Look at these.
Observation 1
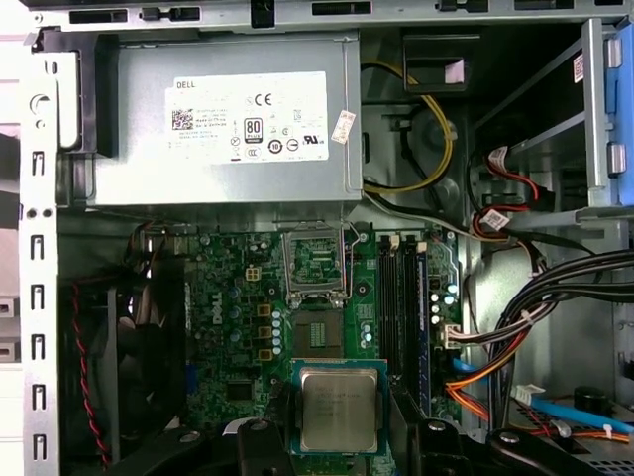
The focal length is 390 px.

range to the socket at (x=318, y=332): 13 in
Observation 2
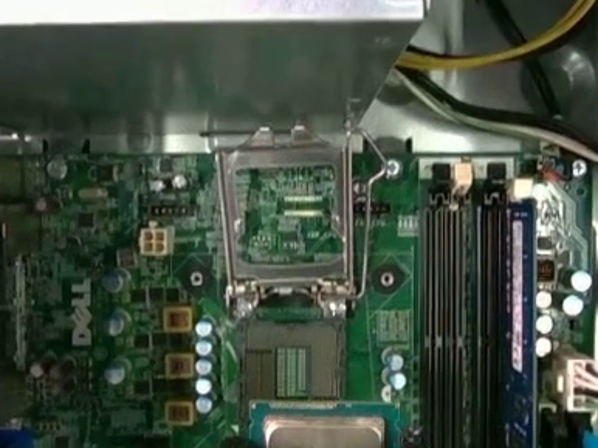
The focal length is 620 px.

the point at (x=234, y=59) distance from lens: 5 in
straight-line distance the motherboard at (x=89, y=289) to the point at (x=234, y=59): 6 in
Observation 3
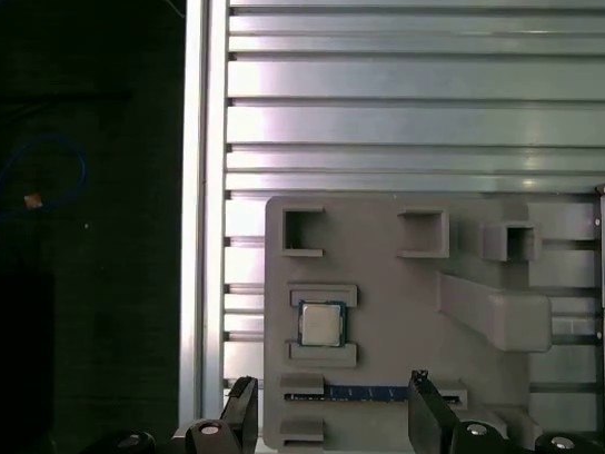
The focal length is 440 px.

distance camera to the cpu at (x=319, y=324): 14 in
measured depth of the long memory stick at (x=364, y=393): 14 in
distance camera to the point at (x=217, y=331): 15 in
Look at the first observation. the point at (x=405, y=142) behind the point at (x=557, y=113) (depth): 5 in
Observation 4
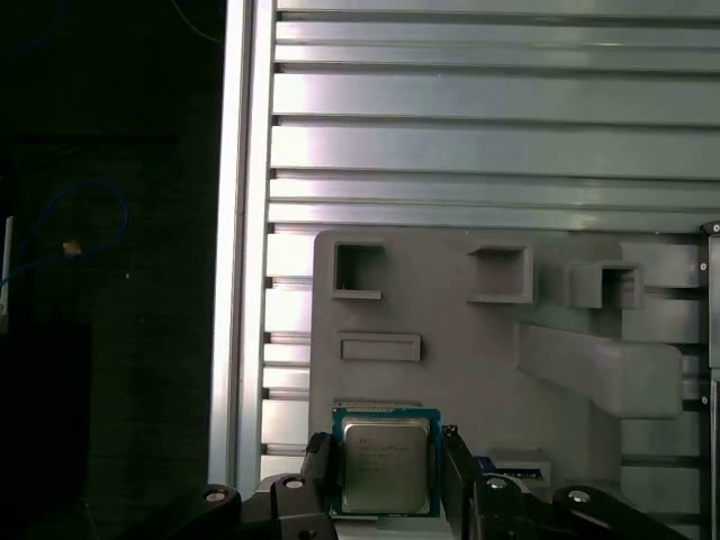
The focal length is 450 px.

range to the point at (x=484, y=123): 13 in
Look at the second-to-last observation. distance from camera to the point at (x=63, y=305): 49 in
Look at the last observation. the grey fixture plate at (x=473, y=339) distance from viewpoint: 12 in
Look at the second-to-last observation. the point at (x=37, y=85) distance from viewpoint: 51 in
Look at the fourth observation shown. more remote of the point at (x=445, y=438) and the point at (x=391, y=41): The point at (x=391, y=41)
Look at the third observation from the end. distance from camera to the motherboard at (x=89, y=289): 10 in
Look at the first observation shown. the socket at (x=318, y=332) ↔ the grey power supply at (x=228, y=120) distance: 8 in
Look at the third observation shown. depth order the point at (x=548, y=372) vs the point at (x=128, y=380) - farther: The point at (x=128, y=380)
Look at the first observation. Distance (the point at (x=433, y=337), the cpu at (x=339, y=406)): 8 in
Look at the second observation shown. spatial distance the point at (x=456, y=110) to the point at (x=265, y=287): 4 in
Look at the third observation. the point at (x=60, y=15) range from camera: 51 in
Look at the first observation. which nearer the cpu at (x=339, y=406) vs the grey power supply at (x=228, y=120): The cpu
